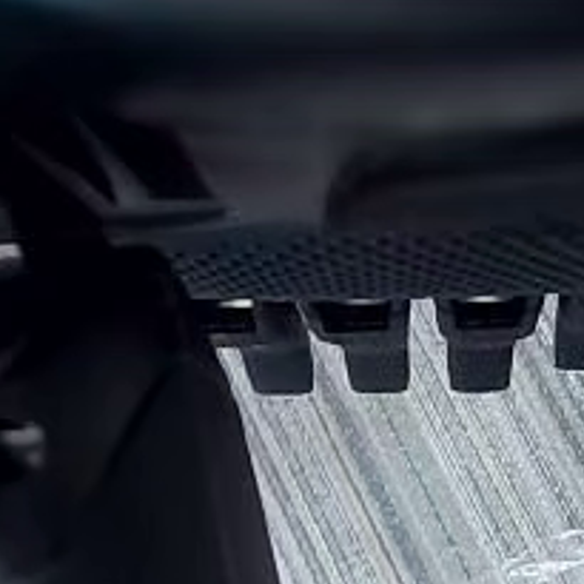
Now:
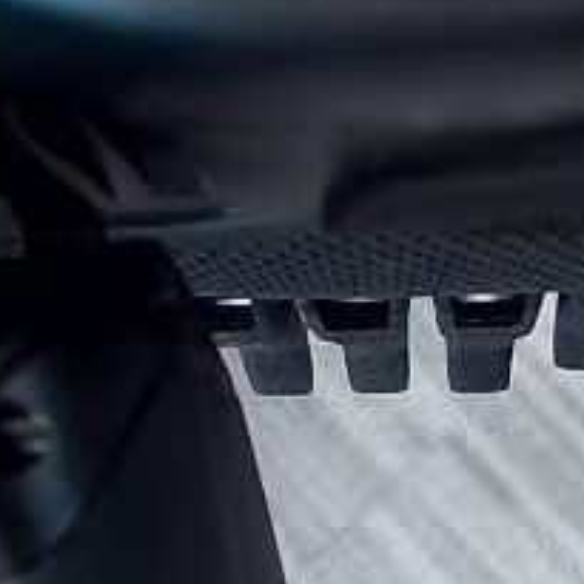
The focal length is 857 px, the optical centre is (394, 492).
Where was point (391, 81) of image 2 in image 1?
on the gripper
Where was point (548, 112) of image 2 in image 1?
on the gripper
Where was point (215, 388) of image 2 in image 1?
on the gripper
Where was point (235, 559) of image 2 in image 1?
on the gripper
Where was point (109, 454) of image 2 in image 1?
on the gripper
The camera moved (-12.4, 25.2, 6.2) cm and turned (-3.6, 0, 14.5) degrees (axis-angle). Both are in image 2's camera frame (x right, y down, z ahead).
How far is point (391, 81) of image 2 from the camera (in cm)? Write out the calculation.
In image 1: it moves with the camera, so can't triangulate
Depth ≈ 4.5 cm
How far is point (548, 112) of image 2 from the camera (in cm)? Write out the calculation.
In image 1: it moves with the camera, so can't triangulate
Depth ≈ 4.8 cm
